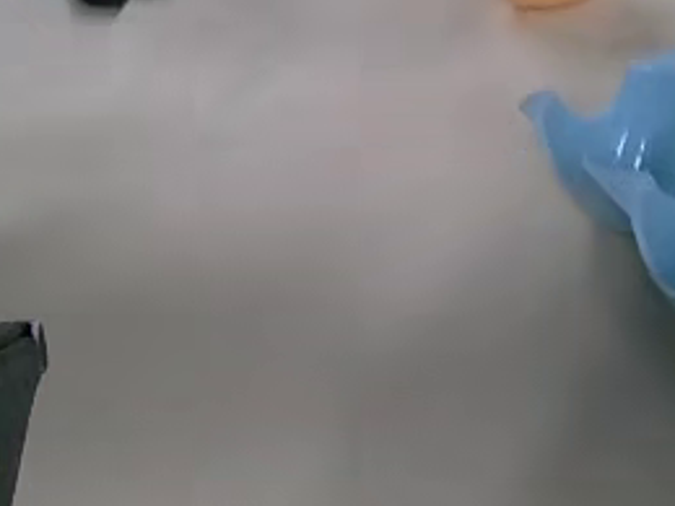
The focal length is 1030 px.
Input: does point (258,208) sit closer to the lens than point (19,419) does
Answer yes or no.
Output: No
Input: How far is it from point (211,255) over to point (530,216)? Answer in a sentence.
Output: The real-world distance between point (211,255) and point (530,216) is approximately 9.4 centimeters.
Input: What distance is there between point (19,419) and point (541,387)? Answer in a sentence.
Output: The straight-line distance between point (19,419) and point (541,387) is 17.4 centimeters.
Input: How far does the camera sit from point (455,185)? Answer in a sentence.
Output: From the viewpoint of this photo, point (455,185) is 31.6 centimeters away.
